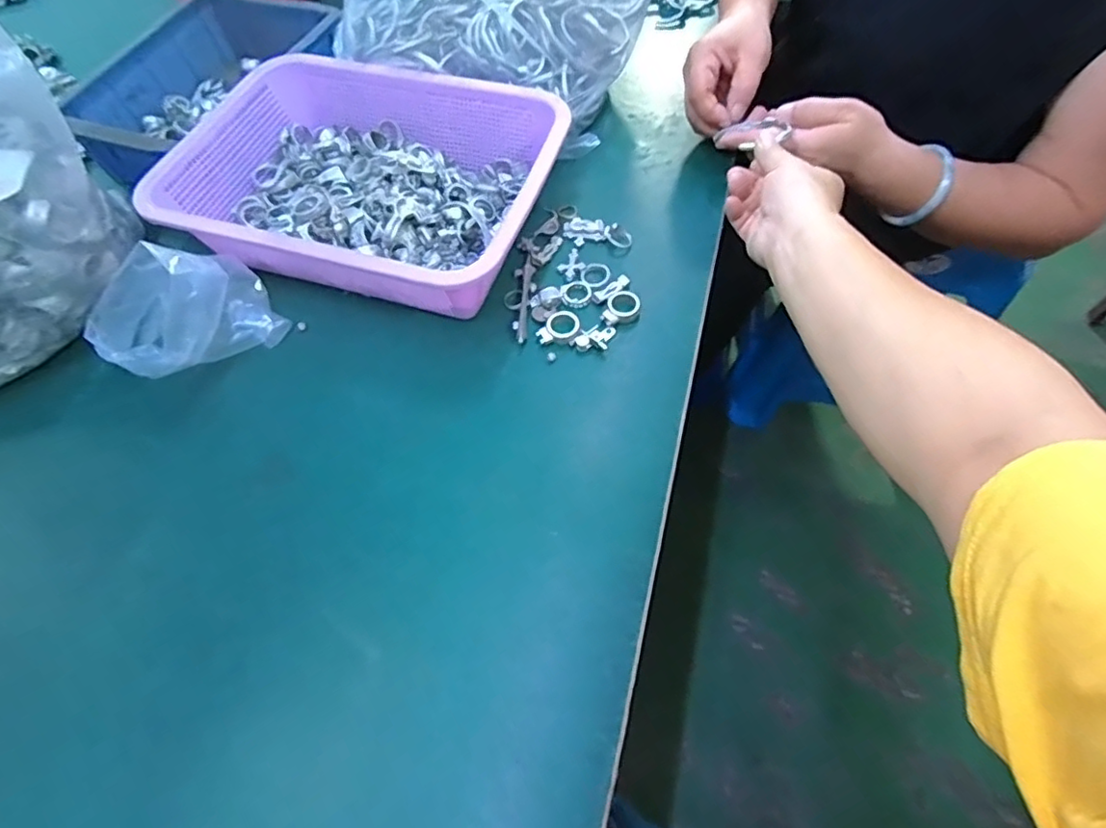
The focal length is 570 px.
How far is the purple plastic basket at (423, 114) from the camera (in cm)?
49.7
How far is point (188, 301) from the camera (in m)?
0.394
